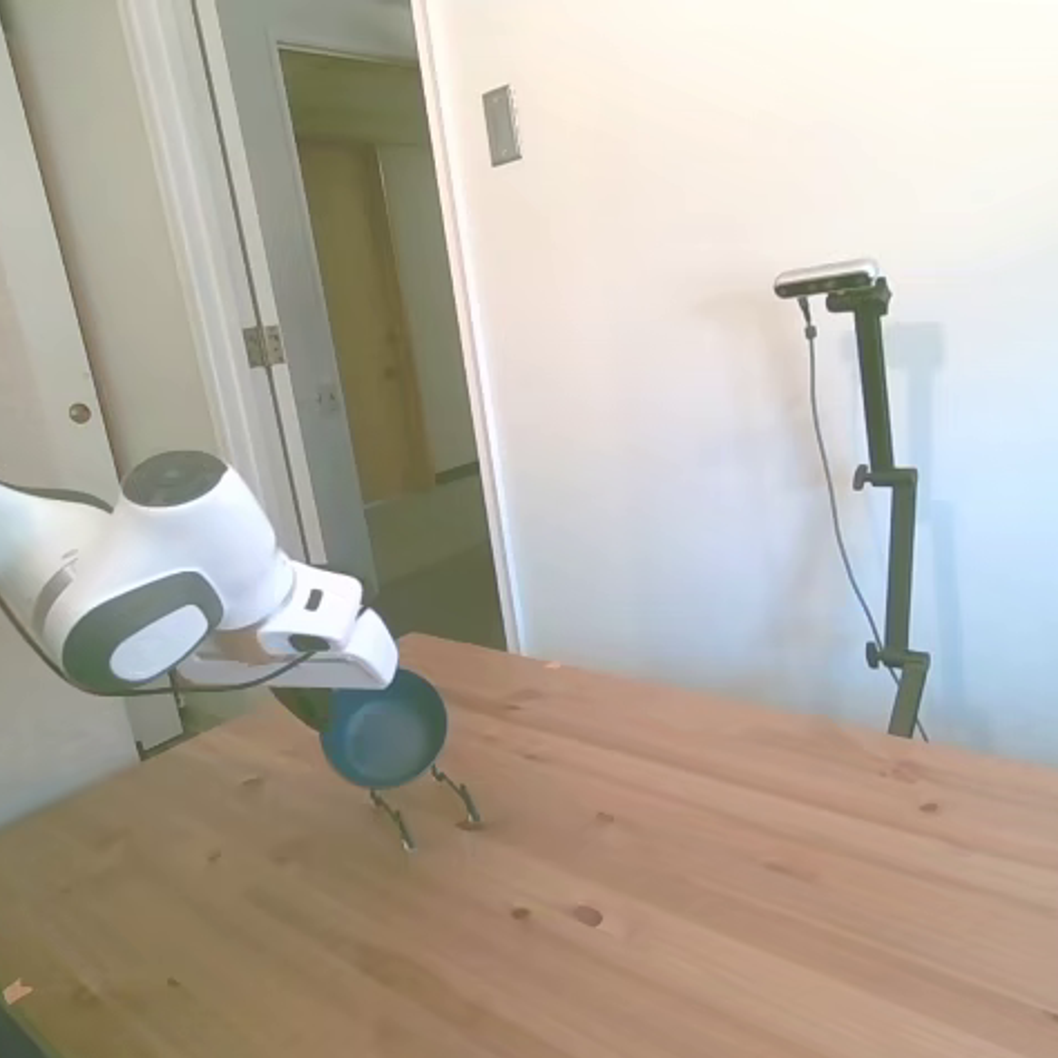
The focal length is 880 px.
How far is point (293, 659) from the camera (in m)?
0.758
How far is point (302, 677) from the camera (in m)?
0.775
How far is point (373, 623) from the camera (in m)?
0.749
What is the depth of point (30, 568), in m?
0.621
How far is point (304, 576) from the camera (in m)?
0.729
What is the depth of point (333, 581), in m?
0.731
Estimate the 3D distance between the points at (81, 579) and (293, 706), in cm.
28.1
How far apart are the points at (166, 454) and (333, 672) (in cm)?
23.8
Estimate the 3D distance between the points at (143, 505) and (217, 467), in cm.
5.7
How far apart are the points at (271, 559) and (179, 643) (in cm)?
9.4
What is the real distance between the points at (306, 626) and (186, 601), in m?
0.110
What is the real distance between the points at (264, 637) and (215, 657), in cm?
10.5
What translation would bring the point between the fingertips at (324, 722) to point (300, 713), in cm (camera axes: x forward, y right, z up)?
-3.3, -1.5, 1.6
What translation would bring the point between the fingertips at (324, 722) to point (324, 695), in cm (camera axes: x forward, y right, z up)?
-3.7, 0.9, 3.3
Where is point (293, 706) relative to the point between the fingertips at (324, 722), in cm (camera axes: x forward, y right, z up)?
-4.2, -1.9, 2.4
